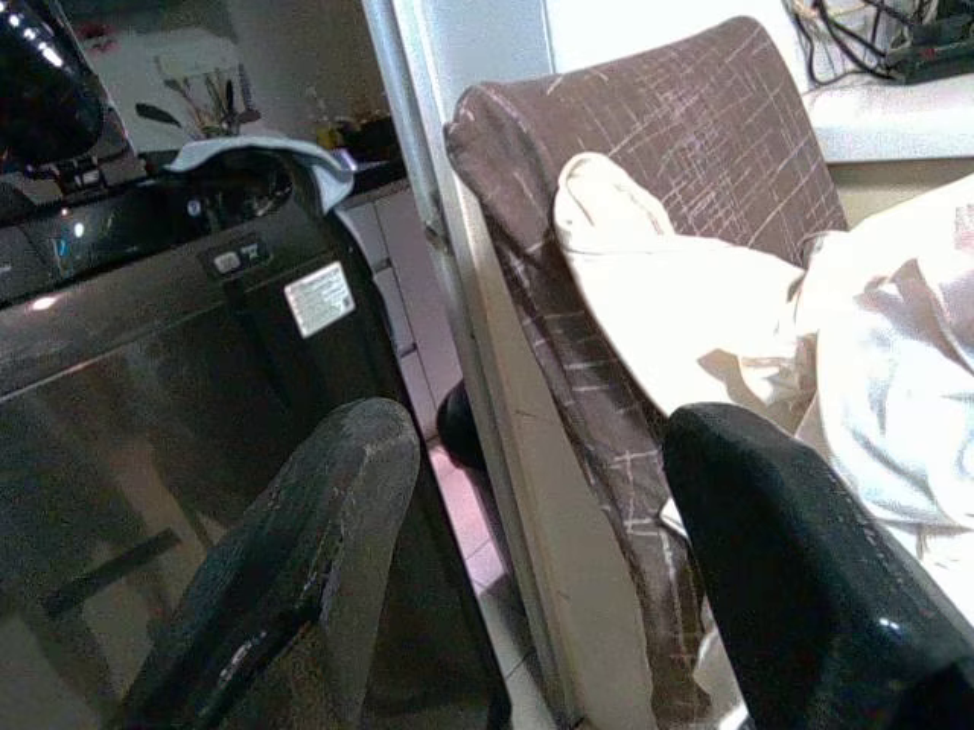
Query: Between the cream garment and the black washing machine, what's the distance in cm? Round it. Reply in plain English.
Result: Approximately 36 cm.
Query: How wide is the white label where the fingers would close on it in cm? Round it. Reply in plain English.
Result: roughly 6 cm
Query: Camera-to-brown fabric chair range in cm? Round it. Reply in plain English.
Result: Depth: 38 cm.
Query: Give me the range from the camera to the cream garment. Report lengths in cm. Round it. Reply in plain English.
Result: Close to 33 cm.
